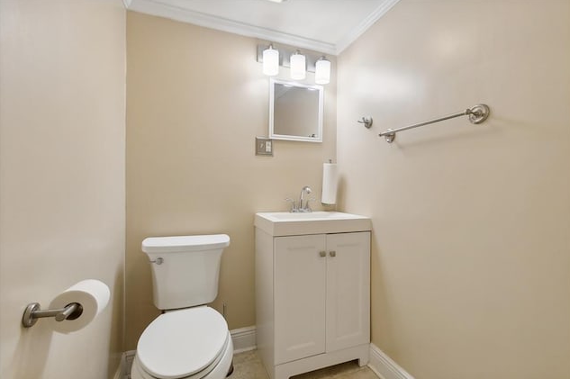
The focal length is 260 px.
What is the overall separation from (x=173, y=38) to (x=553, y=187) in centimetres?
198

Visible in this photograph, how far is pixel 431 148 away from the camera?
1218mm

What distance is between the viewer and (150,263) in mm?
1413

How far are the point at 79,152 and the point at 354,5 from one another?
5.34 ft

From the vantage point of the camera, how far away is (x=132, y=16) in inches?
60.1

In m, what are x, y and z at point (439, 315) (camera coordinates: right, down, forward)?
(0.72, 0.58, 1.18)

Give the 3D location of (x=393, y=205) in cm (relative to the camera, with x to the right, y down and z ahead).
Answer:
(62, 9, 145)

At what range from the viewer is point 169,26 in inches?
62.8

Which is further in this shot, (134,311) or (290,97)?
(290,97)

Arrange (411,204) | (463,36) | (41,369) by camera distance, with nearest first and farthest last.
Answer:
(41,369)
(463,36)
(411,204)

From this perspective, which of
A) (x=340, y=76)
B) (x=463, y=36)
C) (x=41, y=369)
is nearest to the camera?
(x=41, y=369)

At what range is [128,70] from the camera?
4.97ft

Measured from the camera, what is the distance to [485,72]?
994mm

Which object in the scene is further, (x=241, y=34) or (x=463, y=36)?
(x=241, y=34)

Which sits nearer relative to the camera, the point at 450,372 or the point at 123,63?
the point at 450,372

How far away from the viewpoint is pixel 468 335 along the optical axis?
3.48 feet

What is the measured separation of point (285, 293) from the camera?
4.62ft

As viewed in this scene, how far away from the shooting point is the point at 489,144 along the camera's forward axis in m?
0.98

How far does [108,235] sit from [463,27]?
1.83 m

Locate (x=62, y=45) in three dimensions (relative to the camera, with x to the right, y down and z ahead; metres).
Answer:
(-0.66, -0.43, 0.76)

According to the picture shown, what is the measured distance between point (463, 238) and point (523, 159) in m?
0.37

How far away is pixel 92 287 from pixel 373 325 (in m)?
1.51

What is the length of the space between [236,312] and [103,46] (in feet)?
5.44
